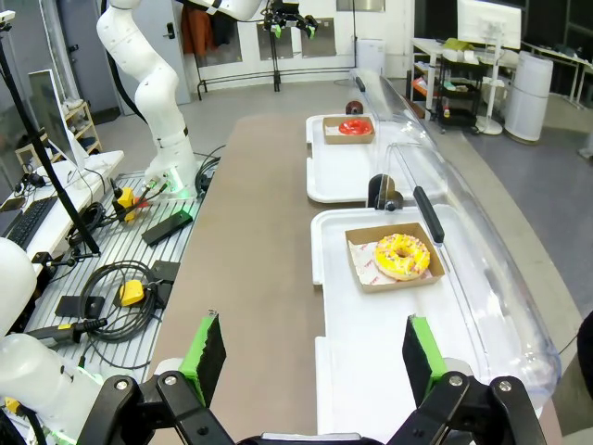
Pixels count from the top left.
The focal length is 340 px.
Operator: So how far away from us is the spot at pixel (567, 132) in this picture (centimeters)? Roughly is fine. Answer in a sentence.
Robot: The camera sees the spot at pixel (567, 132) at a depth of 293 centimeters.
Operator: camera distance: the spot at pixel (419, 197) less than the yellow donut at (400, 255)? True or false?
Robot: True
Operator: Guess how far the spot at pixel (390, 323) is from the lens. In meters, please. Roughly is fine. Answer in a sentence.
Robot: The depth of the spot at pixel (390, 323) is 0.48 meters.
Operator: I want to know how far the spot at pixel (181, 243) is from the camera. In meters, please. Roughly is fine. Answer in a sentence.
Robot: From where the picture was taken, the spot at pixel (181, 243) is about 0.88 meters away.
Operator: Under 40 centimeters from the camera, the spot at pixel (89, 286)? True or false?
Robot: False
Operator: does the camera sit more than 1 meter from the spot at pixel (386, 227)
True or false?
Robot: False
